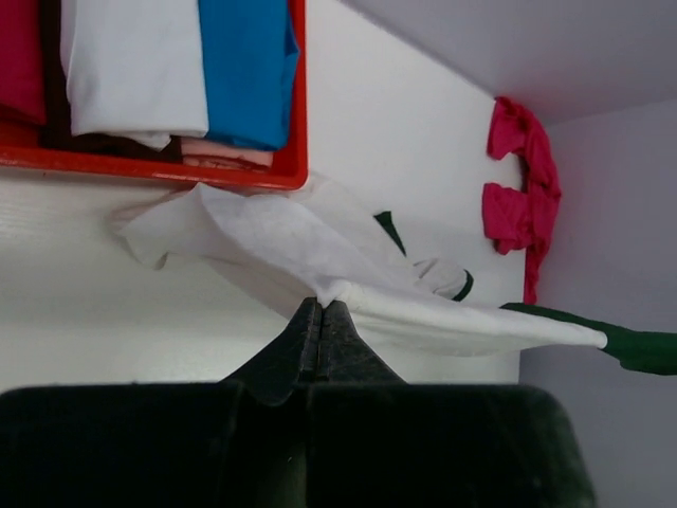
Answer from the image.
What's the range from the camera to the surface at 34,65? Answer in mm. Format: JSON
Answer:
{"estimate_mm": 303}
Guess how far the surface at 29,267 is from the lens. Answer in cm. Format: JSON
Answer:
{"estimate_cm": 34.0}
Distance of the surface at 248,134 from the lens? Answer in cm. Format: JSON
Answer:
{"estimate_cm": 37.8}
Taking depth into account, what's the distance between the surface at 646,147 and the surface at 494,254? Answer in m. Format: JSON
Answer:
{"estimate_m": 0.356}
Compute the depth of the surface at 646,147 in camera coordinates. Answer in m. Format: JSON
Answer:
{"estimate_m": 0.792}
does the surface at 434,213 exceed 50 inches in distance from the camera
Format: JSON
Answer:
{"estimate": false}
